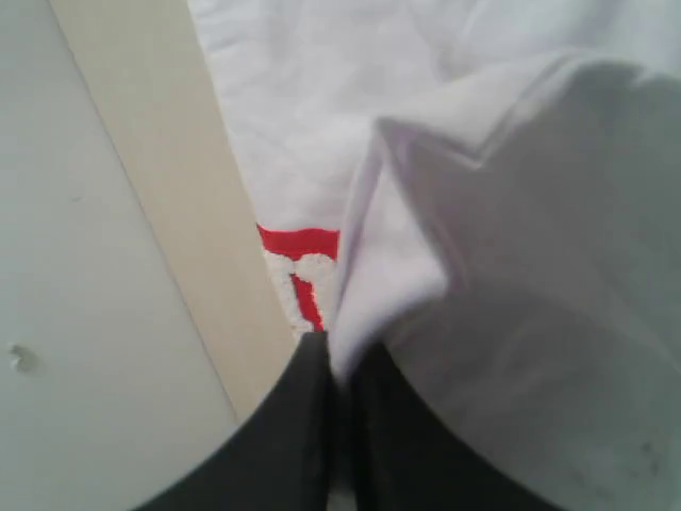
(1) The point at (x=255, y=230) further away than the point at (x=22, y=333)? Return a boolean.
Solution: False
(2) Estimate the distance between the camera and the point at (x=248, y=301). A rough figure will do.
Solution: About 36 centimeters.
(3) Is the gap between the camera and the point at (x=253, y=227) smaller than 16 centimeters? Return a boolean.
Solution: False
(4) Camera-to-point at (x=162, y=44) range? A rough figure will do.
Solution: About 30 centimeters.
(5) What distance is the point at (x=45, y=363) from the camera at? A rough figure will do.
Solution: About 39 centimeters.
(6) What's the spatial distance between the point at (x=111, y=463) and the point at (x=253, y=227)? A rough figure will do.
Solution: About 25 centimeters.
